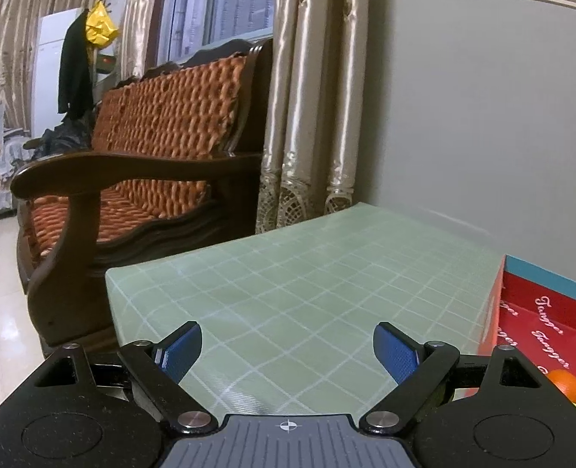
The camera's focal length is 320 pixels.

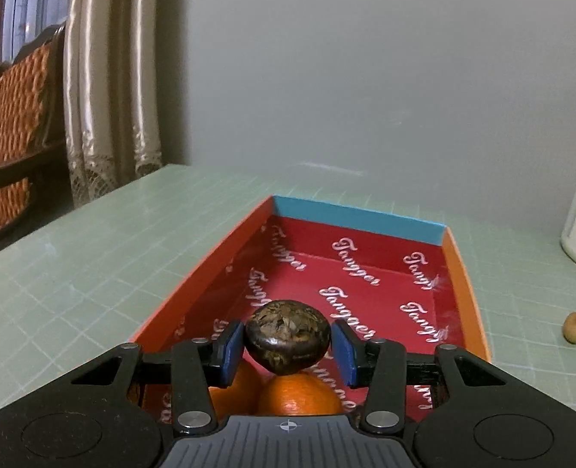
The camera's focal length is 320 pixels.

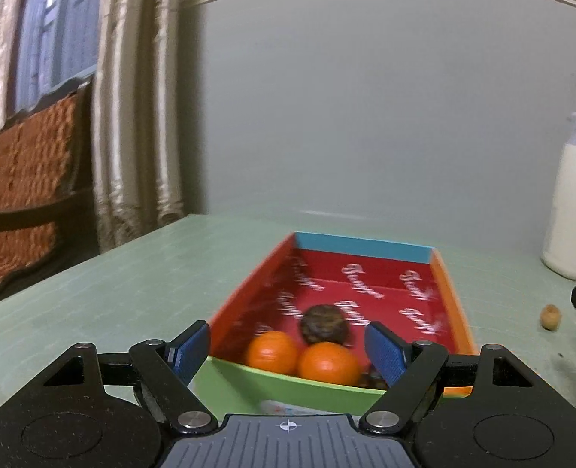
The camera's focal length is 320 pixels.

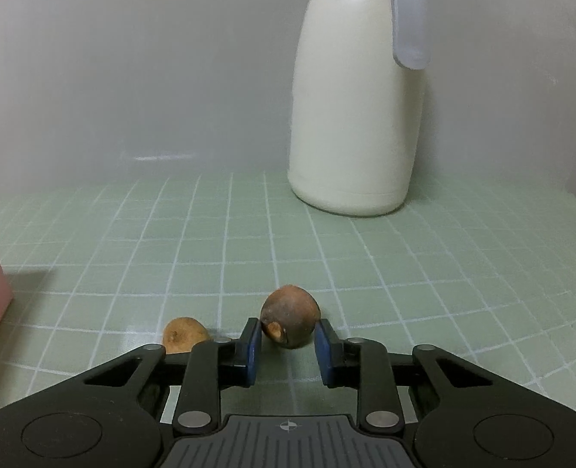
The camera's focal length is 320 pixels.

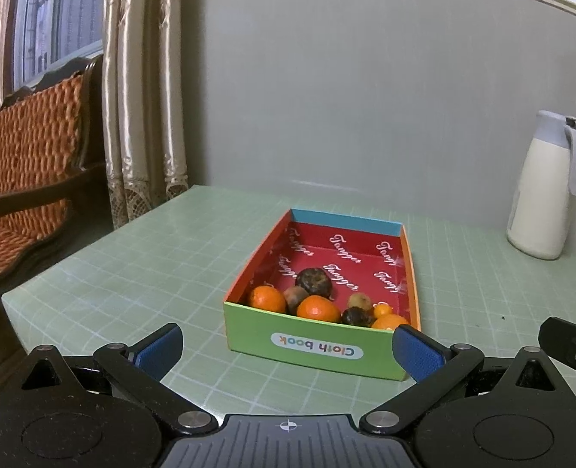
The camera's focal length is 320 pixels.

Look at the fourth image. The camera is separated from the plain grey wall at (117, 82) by thirty-three centimetres.
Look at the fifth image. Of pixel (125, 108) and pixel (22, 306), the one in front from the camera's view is pixel (22, 306).
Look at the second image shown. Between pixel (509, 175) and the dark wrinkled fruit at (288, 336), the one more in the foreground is the dark wrinkled fruit at (288, 336).
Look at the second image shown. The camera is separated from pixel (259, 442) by five centimetres.
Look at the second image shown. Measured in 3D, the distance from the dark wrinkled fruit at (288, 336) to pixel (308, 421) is six centimetres.
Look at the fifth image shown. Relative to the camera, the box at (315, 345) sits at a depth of twenty-five centimetres.
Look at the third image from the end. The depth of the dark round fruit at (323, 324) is twenty-five centimetres.
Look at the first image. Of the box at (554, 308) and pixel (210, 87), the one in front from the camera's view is the box at (554, 308).
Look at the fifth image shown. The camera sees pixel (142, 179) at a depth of seventy-two centimetres.
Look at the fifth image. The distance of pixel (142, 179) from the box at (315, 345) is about sixty-five centimetres.
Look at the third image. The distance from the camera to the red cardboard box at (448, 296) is twenty-four centimetres.
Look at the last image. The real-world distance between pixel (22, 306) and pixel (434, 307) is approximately fifty-three centimetres.
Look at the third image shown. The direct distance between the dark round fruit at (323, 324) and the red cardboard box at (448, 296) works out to eleven centimetres.
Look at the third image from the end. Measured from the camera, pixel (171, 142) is sixty-seven centimetres away.
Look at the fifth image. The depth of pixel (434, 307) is thirty-five centimetres.
